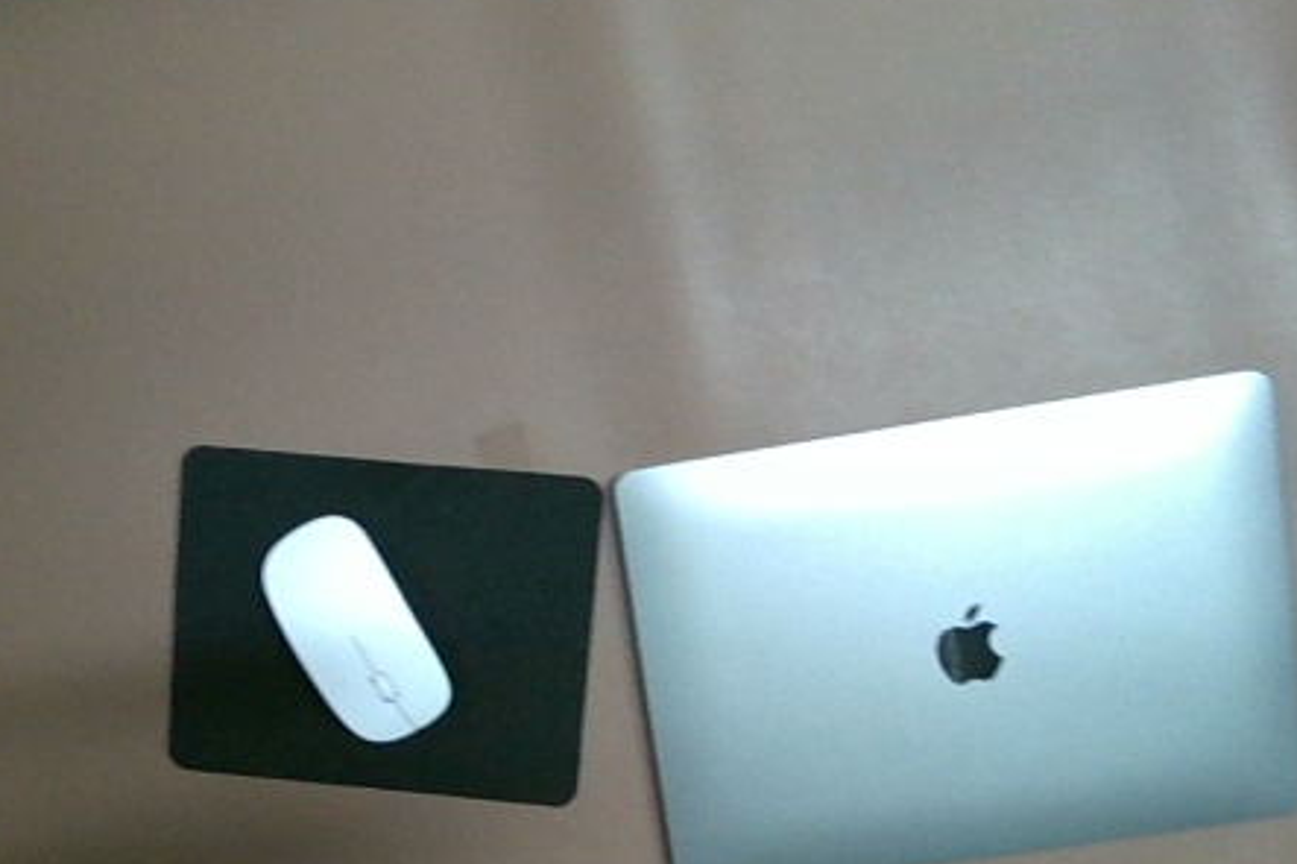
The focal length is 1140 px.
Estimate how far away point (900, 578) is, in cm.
52.9
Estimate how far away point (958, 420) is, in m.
0.521
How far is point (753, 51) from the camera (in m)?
0.514
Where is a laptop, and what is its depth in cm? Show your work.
Pixel: (988, 634)
Edges: (643, 681), (1289, 589)
Size in pixels = √((1289 − 643)² + (681 − 589)²) = 653 px
Real size ≈ 30.2 cm
Depth = focal length × real size ÷ size in pixels = 1140 × 30.2 ÷ 653 = 52.7 cm
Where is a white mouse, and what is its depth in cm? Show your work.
Pixel: (344, 616)
Edges: (295, 531), (412, 734)
Size in pixels = √((412 − 295)² + (734 − 531)²) = 234 px
Real size ≈ 11.1 cm
Depth = focal length × real size ÷ size in pixels = 1140 × 11.1 ÷ 234 = 54.1 cm
